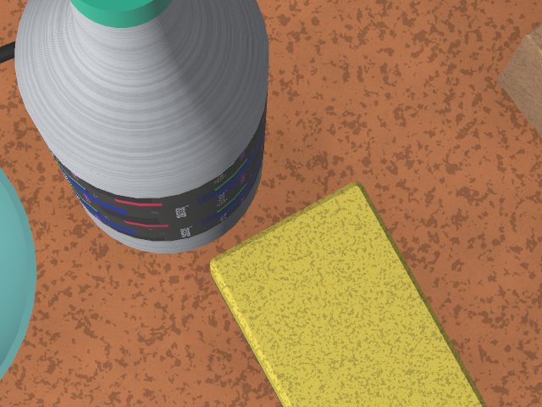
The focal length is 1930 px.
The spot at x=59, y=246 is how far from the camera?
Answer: About 30 inches.
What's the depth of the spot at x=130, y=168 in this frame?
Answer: About 22 inches.
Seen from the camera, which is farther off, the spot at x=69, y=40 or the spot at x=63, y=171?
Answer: The spot at x=63, y=171.
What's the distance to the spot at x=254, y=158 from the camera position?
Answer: About 26 inches.
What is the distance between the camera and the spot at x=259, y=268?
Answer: About 28 inches.
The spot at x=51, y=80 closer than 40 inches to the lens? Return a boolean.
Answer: True
